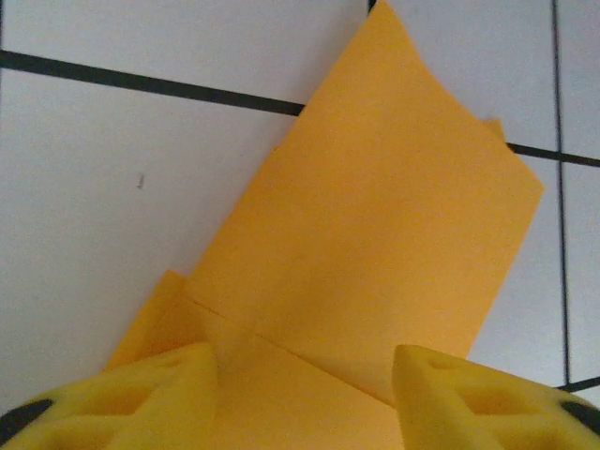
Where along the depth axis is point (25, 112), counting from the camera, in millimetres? Along the camera's viewing axis, point (25, 112) is 81 mm out.
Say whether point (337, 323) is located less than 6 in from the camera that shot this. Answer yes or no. yes
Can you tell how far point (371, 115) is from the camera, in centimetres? From where the picture was taken, point (371, 115) is about 11.7 cm away.
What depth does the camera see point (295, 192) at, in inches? The range from the camera to point (295, 192) is 4.2 in.
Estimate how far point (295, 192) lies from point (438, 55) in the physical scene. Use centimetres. The straight-line distance between point (438, 55) and point (295, 192) is 7.8 cm.
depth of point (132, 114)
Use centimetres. Relative to the camera, point (132, 114) sits at a depth of 9.0 cm.
